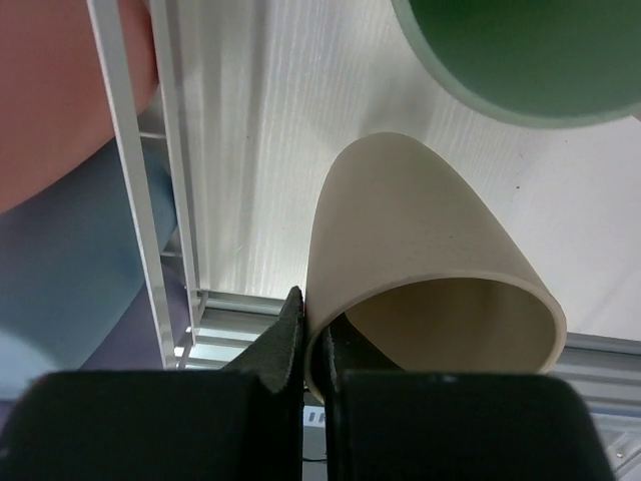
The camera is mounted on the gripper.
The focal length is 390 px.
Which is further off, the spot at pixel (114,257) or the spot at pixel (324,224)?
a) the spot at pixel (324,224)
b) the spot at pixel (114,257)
b)
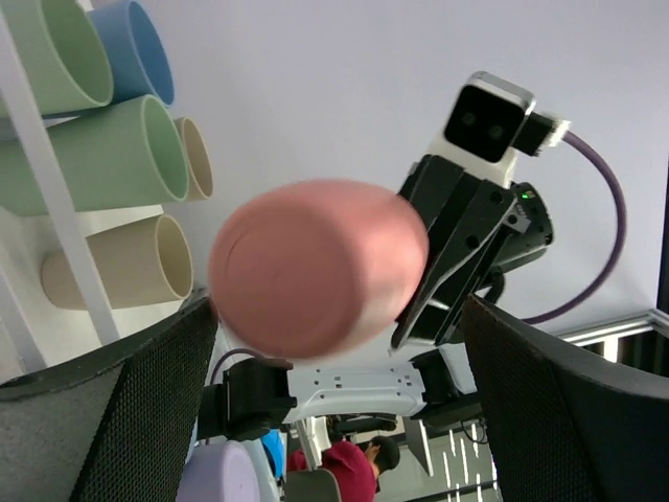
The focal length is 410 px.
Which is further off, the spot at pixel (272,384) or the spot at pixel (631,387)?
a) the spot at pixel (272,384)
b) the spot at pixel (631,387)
a)
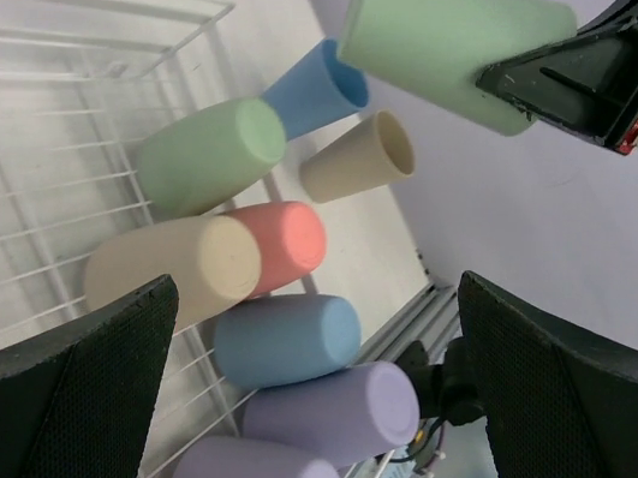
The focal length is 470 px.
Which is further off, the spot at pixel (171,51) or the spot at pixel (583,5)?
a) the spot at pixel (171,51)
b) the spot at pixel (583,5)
b)
